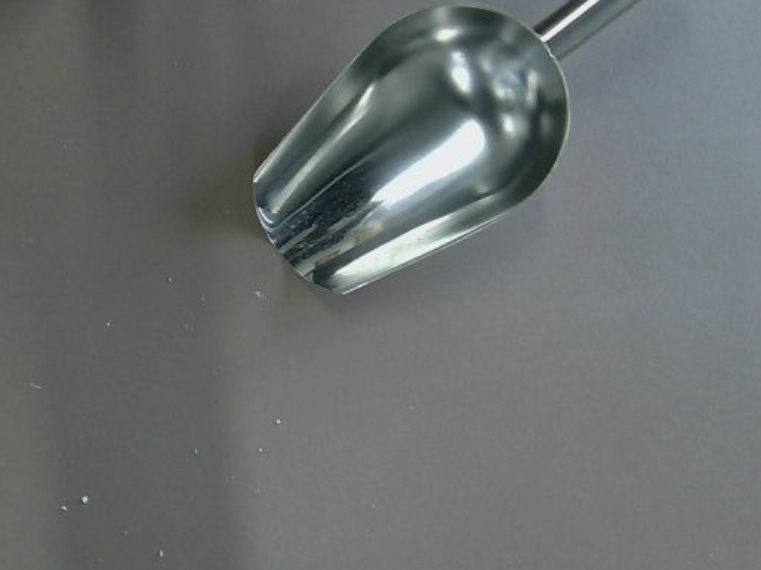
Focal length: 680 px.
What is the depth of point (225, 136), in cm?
33.4
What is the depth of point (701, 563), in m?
0.325
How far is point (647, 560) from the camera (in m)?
0.326
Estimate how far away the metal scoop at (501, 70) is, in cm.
29.5
